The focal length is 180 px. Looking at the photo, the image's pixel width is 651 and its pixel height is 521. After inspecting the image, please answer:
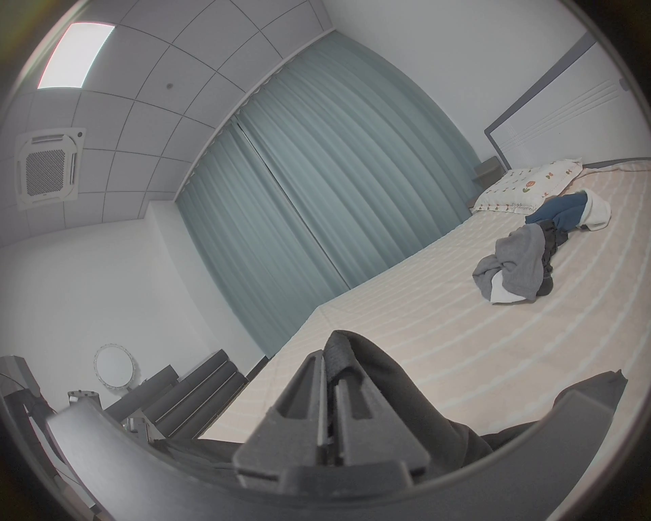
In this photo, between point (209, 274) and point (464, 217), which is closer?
point (464, 217)

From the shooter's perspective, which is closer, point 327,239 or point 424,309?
point 424,309

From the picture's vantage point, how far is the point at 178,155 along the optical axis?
164.3cm

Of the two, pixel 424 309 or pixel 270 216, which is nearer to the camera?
pixel 424 309

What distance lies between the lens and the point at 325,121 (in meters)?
1.41

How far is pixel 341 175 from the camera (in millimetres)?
1492

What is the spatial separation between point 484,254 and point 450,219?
960 mm

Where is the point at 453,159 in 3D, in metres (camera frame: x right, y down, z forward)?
(1.124, -0.881, 1.186)

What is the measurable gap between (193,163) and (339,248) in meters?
2.38

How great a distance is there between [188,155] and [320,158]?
73.52 inches

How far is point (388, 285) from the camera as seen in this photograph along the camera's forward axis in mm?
976

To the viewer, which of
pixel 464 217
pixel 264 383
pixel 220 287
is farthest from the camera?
pixel 220 287

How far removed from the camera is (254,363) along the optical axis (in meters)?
2.12

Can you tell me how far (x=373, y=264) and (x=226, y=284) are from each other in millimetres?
1905

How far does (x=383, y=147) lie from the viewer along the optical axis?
133.5 centimetres

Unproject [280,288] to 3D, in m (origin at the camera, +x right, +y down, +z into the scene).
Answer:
(-0.503, 0.305, 1.941)

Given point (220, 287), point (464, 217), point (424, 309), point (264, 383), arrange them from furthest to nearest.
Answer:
point (220, 287)
point (464, 217)
point (264, 383)
point (424, 309)

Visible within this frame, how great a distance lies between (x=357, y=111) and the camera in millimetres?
1309

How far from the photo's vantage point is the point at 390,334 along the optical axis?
21.25 inches

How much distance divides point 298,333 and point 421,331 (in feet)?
3.00

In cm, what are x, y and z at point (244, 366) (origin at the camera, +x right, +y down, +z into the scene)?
(-105.6, 139.7, 199.1)

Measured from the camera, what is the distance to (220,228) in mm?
2035

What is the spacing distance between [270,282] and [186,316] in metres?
1.38
